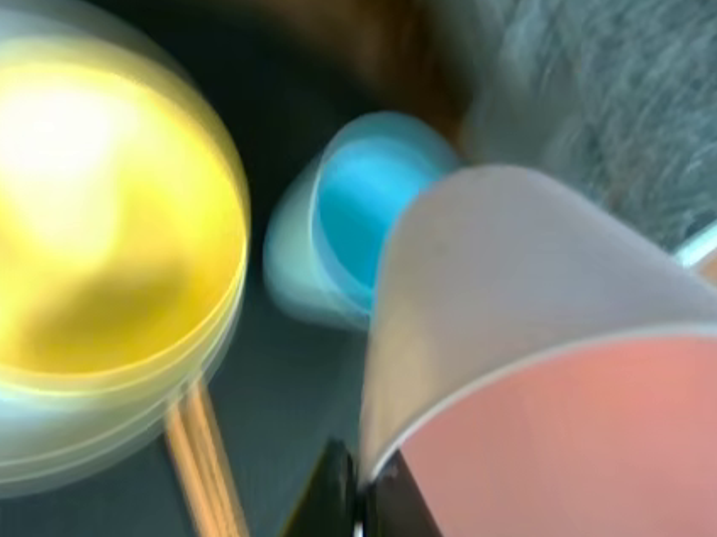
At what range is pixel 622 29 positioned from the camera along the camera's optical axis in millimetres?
404

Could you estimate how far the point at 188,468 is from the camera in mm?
255

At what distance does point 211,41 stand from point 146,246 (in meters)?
0.114

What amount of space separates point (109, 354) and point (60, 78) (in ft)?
0.353

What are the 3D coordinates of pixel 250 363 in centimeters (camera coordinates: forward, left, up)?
(27.5, 5.4, -4.7)

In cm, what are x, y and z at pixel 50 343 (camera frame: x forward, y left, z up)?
(21.4, 12.0, -2.9)

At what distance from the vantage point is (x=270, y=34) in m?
0.297

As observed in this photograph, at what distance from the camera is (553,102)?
0.316m

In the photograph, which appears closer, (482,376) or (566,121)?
(482,376)

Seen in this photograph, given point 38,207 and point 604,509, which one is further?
point 38,207

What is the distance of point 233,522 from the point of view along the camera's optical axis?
26.3cm

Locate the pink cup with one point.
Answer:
[587,354]

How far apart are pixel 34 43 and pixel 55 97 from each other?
39 mm

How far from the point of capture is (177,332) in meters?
0.212

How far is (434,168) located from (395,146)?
21 mm

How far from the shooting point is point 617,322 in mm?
70

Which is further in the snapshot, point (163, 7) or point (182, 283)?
point (163, 7)

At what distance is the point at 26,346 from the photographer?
207 millimetres
